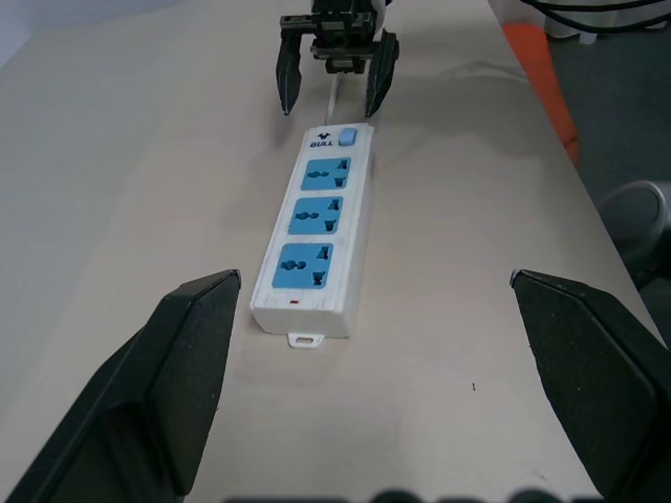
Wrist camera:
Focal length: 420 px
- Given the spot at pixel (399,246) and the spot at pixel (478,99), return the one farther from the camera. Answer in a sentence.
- It's the spot at pixel (478,99).
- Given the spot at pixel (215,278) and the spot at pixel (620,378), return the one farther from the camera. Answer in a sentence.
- It's the spot at pixel (215,278).
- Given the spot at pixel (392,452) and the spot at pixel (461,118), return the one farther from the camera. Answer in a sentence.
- It's the spot at pixel (461,118).
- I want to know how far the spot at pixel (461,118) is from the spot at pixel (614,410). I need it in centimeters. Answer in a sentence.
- That's roughly 33.0 cm.
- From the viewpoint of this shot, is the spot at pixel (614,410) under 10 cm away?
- Yes.
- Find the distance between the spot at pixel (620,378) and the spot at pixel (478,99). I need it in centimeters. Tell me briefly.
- Just about 35.5 cm.
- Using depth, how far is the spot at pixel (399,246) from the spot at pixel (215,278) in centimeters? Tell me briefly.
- ~20.1 cm
